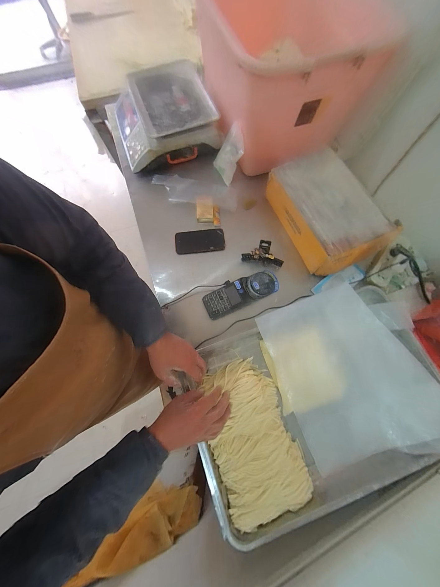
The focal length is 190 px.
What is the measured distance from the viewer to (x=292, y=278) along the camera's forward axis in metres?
0.575

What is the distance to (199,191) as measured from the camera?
0.647 metres

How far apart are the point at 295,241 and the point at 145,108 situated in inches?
26.20

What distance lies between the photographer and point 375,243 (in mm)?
481

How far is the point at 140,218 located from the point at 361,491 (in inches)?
34.85

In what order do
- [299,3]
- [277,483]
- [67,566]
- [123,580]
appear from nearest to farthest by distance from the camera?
[67,566], [277,483], [123,580], [299,3]

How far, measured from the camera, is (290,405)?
464mm

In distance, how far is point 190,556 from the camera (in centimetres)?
49.5

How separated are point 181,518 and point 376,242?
3.195ft

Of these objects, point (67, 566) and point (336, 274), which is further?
point (336, 274)

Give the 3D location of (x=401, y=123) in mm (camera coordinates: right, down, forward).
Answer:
(534, -501, 547)

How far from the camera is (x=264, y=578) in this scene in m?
0.372

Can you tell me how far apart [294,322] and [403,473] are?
0.370 meters

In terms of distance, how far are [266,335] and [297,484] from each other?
316 mm

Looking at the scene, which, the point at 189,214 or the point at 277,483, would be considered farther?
the point at 189,214

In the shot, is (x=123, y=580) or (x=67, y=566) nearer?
(x=67, y=566)

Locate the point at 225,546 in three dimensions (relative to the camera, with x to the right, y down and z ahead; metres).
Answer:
(0.015, 0.645, 0.474)

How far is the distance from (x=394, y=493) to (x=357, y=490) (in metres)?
0.069

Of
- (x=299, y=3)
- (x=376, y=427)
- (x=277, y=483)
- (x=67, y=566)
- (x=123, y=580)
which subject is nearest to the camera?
(x=67, y=566)

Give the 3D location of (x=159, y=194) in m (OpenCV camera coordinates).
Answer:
(-0.209, -0.338, 0.637)

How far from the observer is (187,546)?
1.709ft

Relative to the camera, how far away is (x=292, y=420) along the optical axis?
463 mm

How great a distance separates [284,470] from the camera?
1.312ft
